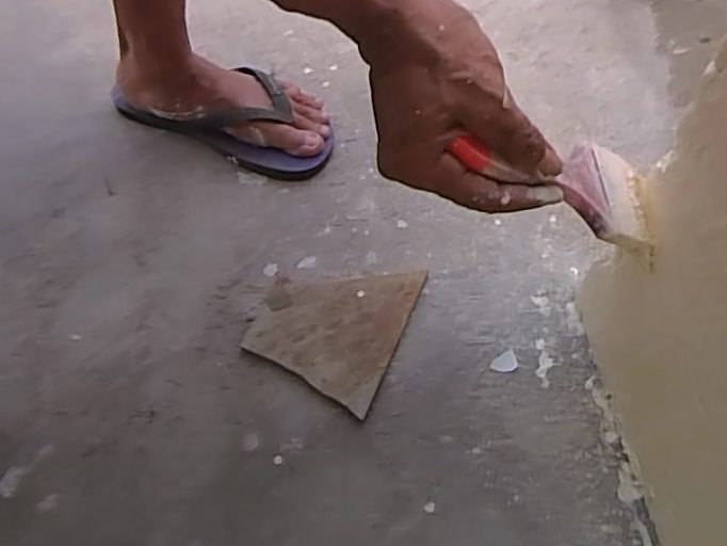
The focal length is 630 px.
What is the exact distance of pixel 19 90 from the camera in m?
0.76

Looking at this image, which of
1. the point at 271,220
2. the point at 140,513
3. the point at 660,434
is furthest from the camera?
the point at 271,220

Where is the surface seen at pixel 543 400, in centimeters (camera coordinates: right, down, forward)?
(14.9, 10.6, 52.1)

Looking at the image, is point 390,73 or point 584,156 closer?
point 390,73

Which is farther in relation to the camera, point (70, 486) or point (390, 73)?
point (70, 486)

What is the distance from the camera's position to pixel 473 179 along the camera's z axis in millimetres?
331

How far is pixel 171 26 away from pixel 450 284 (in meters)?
0.37

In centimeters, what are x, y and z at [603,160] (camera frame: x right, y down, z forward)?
(15.2, -7.1, 39.8)

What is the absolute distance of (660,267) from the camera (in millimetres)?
390

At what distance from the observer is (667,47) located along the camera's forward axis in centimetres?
81.5

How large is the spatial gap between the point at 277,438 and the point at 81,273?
26.4 cm

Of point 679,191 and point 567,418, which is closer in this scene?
point 679,191

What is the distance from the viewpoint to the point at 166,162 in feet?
2.24

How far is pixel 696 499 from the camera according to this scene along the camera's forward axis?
1.264ft

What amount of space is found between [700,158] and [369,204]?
35.1 centimetres

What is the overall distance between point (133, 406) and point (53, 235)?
219 millimetres

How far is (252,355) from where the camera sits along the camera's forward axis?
1.830 feet

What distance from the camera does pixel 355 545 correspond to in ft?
1.55

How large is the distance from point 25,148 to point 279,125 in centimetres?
29.8

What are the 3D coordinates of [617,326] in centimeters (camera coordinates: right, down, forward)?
(18.9, 4.0, 46.8)

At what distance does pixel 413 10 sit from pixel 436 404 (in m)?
0.33

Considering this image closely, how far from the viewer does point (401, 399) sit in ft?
1.74

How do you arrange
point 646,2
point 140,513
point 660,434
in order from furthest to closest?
1. point 646,2
2. point 140,513
3. point 660,434
